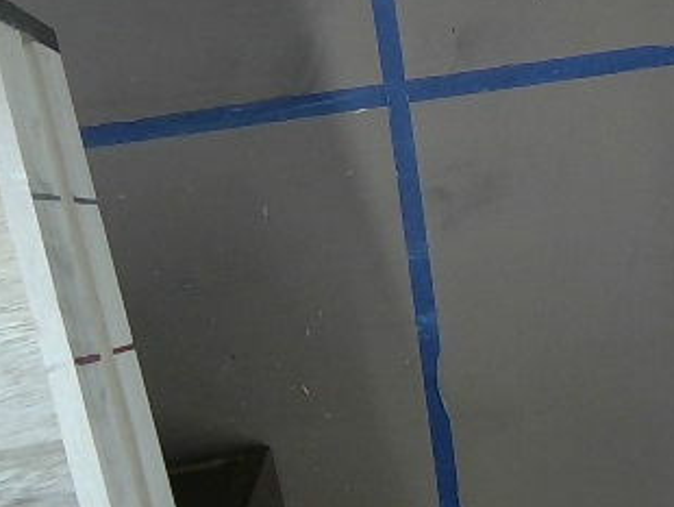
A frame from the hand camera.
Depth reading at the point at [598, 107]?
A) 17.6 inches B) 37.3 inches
A
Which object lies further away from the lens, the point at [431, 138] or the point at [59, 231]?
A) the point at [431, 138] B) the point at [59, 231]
A
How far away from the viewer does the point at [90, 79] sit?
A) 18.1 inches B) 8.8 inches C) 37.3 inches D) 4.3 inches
A
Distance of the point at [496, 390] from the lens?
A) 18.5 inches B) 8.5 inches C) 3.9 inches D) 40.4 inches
A
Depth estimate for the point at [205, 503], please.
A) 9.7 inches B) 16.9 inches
B
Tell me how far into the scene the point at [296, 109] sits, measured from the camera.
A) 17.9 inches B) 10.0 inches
A
